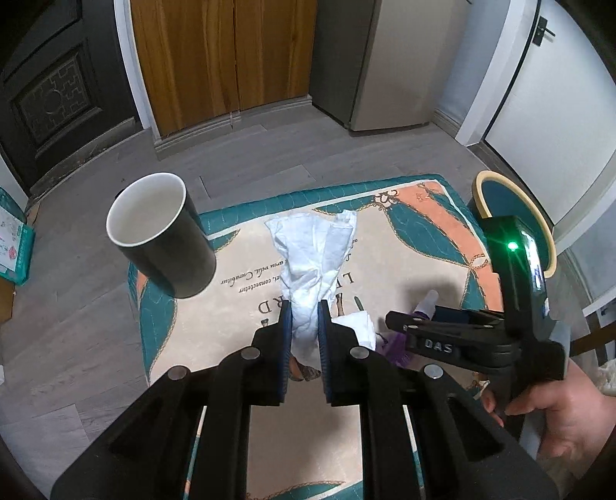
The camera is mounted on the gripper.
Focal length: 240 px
Query: Which has the lower depth value, the spot at pixel 263,134 or the spot at pixel 146,104?
Result: The spot at pixel 146,104
Query: i need the depth for the spot at pixel 475,329
Result: 12.9 cm
Query: Say the depth of the spot at pixel 372,252.
Result: 29.1 cm
Query: So which is further, the spot at pixel 206,107 or the spot at pixel 387,126?
Result: The spot at pixel 387,126
Query: The spot at pixel 300,119 is how far from the camera?
Result: 85.5 cm
Query: how far the spot at pixel 300,119 from the spot at pixel 206,107
Result: 38.1 cm
